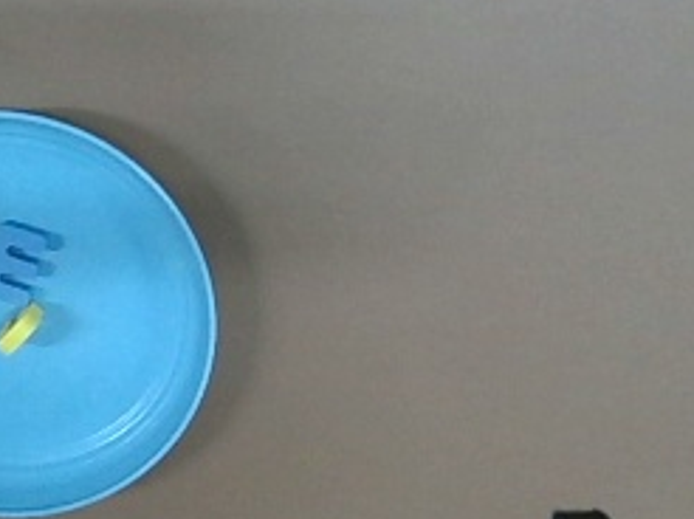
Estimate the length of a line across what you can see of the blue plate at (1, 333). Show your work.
Physical size ≈ 19.6 cm
Endpoints: (1, 111), (1, 514)
Size in the image = 514 − 111 = 403 px
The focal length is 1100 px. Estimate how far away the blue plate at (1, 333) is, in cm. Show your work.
Distance = focal length × physical size / size in the image = 1100 × 19.6 / 403 = 53.5 cm
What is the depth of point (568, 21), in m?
0.496
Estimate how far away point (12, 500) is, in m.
0.524
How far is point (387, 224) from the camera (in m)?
0.515
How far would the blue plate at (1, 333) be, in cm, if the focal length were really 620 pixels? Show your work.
Distance = focal length × physical size / size in the image = 620 × 19.6 / 403 = 30.2 cm
